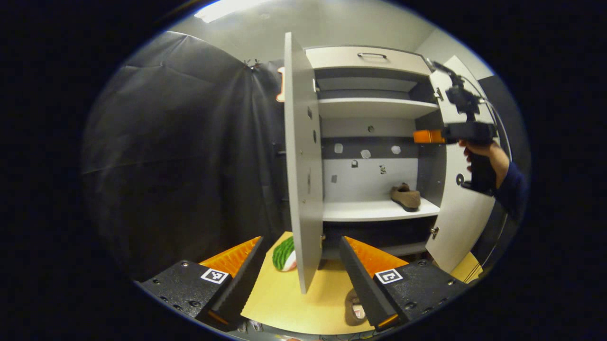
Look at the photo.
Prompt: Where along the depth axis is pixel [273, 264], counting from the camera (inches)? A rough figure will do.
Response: Looks like 27in.

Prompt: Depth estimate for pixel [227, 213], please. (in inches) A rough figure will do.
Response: Approximately 25in.

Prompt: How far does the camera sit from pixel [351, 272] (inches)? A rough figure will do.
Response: Depth: 4in.

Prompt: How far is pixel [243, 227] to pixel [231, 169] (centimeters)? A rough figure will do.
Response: Estimated: 36cm.

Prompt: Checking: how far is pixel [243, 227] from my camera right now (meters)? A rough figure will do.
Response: Pixel [243, 227] sits about 0.73m away.

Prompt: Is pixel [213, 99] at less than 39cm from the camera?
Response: No

